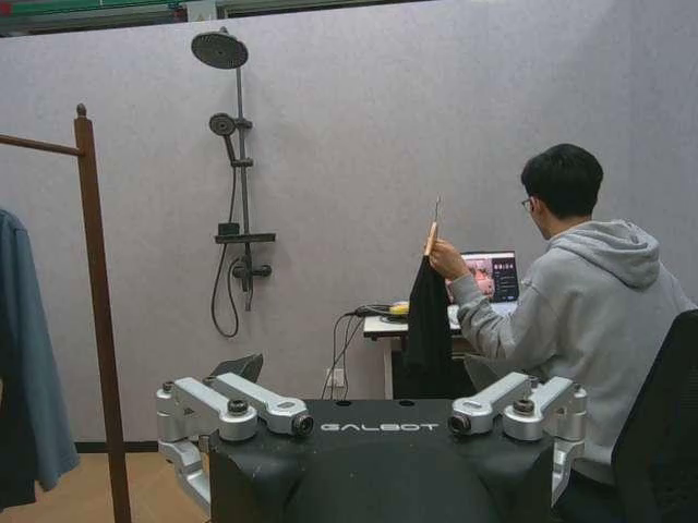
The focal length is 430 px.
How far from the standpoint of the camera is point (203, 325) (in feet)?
7.180

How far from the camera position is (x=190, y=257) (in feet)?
7.119

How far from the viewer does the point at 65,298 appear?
2.262 meters

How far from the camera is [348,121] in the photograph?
2.050 metres

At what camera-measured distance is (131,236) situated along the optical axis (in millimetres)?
2193

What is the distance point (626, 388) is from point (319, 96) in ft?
5.653

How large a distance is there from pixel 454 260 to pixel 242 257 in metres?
1.193

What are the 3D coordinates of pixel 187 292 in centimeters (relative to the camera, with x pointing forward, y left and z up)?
(218.4, 80.9, -14.4)

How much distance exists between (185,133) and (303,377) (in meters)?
1.364

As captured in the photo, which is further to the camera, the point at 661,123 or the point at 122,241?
the point at 122,241

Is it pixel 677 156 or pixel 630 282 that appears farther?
pixel 677 156

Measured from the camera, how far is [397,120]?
202.7 cm

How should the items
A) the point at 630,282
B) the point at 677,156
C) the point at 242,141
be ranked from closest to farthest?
the point at 630,282 → the point at 677,156 → the point at 242,141

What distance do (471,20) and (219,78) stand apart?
1230 mm

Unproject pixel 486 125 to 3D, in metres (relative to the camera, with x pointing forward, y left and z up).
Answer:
(1.991, -0.665, 0.651)

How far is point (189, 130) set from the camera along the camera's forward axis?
2.126 m

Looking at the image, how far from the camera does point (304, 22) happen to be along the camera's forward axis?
6.661 feet

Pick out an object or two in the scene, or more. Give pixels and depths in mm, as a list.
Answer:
- garment (428, 318): 1091 mm
